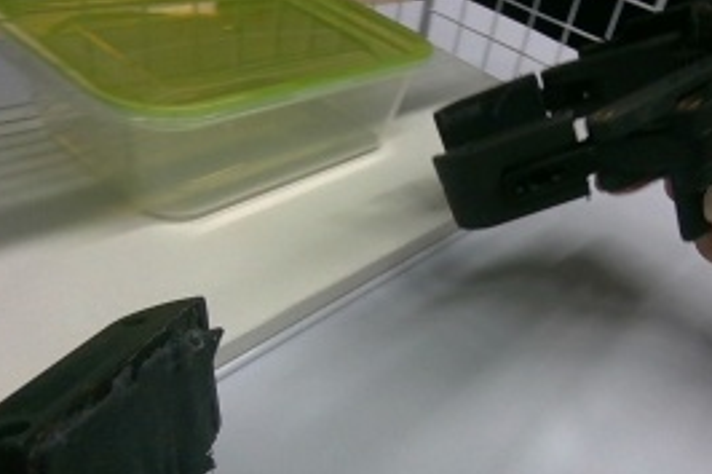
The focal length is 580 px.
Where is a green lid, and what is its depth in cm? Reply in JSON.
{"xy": [178, 49], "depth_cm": 27.2}
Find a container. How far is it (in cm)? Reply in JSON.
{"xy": [293, 54], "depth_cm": 27.8}
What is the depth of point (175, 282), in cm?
19.0
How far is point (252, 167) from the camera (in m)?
0.219
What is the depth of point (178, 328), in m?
0.076
